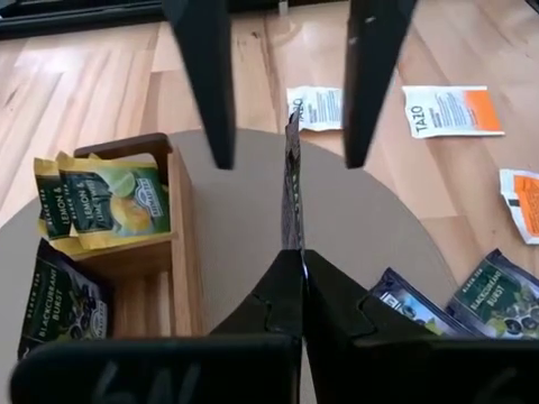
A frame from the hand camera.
Grasp planning: width of the yellow-green packet at column 118, row 200? No need to be exact.
Approximately 7 centimeters
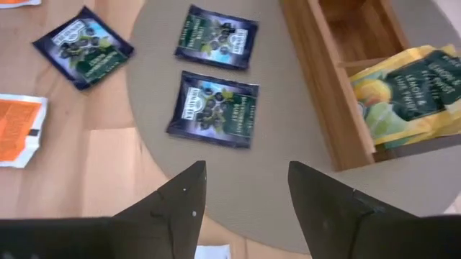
Grasp planning: width of the dark Blackcurrant Burst tea packet at column 215, row 111? No need to be exact.
Approximately 7 centimeters
